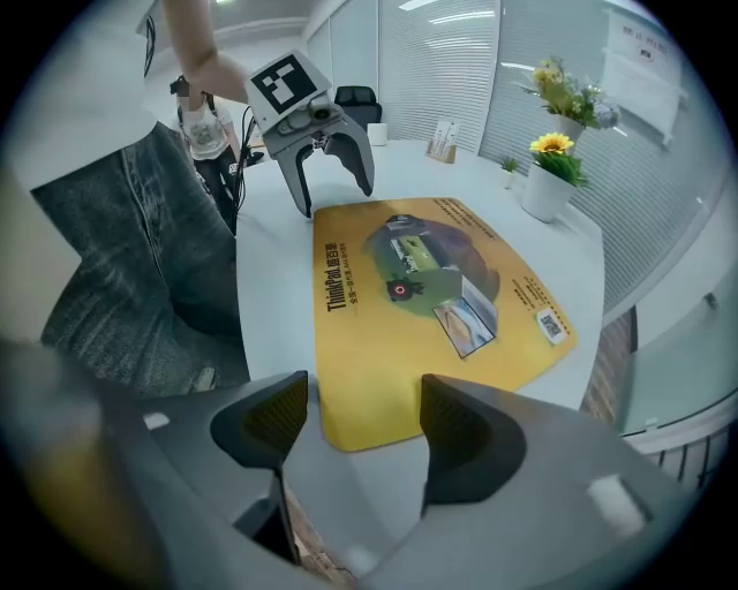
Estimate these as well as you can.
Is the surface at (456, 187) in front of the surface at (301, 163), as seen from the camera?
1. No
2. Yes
1.
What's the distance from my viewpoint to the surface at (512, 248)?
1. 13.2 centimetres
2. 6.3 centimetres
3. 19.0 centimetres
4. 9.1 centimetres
3.
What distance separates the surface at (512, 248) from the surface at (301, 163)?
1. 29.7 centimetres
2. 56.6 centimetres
1.
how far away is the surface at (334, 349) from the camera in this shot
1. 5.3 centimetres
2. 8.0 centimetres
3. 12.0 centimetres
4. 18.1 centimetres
3.
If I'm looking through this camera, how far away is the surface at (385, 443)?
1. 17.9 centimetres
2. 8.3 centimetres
2.
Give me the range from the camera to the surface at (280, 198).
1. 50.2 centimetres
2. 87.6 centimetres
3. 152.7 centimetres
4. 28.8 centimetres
4.
